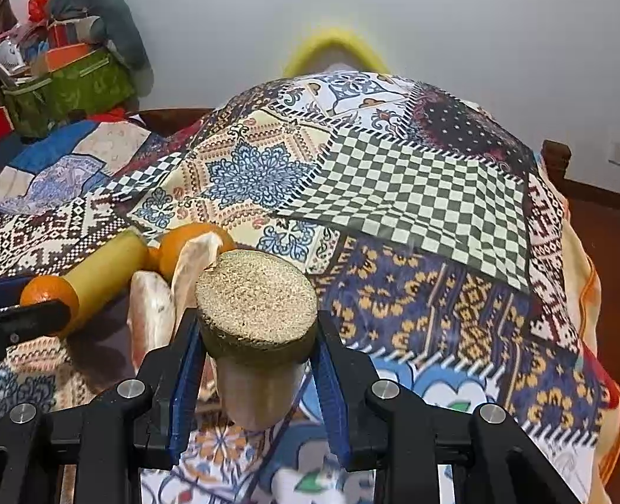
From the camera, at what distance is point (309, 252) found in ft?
1.092

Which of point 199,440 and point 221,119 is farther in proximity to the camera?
point 221,119

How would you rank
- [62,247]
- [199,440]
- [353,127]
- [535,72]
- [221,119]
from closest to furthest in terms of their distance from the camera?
[199,440], [62,247], [353,127], [221,119], [535,72]

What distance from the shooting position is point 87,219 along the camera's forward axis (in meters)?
0.356

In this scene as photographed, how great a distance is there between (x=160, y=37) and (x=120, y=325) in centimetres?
154.9

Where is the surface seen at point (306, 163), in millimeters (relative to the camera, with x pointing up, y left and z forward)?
(112, 4, 454)

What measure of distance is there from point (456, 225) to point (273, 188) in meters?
0.207

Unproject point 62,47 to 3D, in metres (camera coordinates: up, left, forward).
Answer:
(0.856, 1.001, 1.078)

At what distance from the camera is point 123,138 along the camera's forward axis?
0.866 metres

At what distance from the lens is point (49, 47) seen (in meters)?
1.107

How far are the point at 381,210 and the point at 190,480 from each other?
292mm

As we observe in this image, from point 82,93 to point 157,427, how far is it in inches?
63.75

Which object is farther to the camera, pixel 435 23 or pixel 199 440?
pixel 435 23

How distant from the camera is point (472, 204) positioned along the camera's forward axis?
36.9 centimetres

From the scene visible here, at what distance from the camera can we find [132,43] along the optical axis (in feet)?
4.154

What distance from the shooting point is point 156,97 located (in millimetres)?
1551

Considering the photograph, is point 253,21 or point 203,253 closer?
point 203,253

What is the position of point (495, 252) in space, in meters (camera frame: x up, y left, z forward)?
(-0.003, -0.188, 0.334)

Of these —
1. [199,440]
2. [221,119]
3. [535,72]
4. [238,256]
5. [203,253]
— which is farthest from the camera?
[535,72]

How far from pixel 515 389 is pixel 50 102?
1.704 m

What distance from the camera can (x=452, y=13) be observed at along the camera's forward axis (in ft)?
3.255

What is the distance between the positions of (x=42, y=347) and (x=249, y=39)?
1383 millimetres

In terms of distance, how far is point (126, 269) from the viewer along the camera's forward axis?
0.257 m
